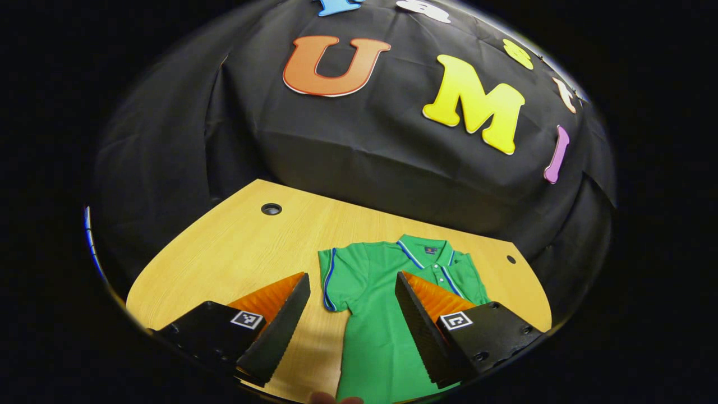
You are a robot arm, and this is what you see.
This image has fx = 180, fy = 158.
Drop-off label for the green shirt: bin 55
In terms of depth, which comes first from the camera: the spot at column 326, row 320 or the wooden table at column 235, row 252?
spot at column 326, row 320

Camera-wise, the spot at column 402, row 275 or the spot at column 502, row 233, which is closer?
spot at column 402, row 275

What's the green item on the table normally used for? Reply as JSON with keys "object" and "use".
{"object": "polo shirt", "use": "worn as clothing on the upper body"}

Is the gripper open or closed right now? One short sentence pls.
The gripper is open, with a clear gap between its two fingers.

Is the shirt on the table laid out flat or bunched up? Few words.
Laid out flat

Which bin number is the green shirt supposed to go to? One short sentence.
The green shirt should go to bin 55.

